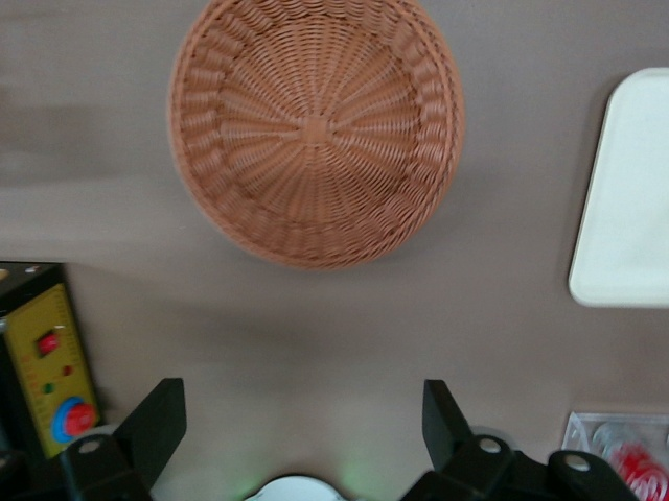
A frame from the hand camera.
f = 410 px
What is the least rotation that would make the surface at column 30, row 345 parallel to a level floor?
~90°
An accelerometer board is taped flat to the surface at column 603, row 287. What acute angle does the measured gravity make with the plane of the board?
~89°
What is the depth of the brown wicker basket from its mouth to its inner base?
~4.9 cm
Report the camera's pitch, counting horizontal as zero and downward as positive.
~69°
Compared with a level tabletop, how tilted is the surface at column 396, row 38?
~55°
